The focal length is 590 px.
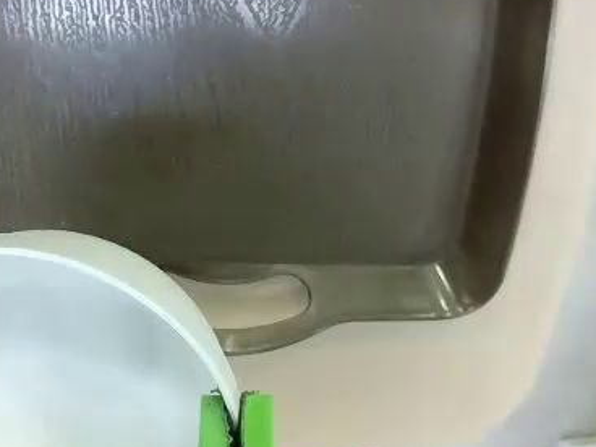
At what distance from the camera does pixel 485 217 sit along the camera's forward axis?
30.8 cm

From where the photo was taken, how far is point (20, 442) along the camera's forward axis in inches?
6.39

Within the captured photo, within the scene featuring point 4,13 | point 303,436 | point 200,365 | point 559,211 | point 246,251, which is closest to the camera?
point 200,365

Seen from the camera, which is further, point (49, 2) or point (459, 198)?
point (459, 198)

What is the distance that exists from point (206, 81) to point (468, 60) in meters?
0.131

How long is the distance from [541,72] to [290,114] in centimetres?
12.6

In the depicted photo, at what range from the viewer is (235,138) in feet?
0.908

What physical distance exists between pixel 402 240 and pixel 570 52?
142 millimetres

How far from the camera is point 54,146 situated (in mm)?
261

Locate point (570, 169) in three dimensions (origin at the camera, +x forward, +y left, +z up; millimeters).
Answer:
(319, -160, 34)

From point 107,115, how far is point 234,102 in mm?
59

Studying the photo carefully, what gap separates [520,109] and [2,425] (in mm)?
267

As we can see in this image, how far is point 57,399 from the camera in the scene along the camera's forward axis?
166 mm

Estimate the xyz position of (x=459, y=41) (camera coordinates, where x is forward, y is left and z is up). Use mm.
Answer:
(278, -82, 91)

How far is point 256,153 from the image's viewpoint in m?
0.282

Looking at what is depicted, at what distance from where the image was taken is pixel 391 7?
0.266 meters

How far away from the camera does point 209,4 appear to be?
25.0 centimetres

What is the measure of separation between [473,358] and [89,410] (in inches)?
10.46

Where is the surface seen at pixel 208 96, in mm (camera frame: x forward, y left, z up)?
(266, 41, 59)

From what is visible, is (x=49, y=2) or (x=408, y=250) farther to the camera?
(x=408, y=250)

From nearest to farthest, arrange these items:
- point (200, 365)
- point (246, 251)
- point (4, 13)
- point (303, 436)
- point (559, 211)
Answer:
point (200, 365) → point (4, 13) → point (246, 251) → point (559, 211) → point (303, 436)

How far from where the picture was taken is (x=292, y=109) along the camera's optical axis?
276 millimetres

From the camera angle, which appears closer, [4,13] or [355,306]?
[4,13]
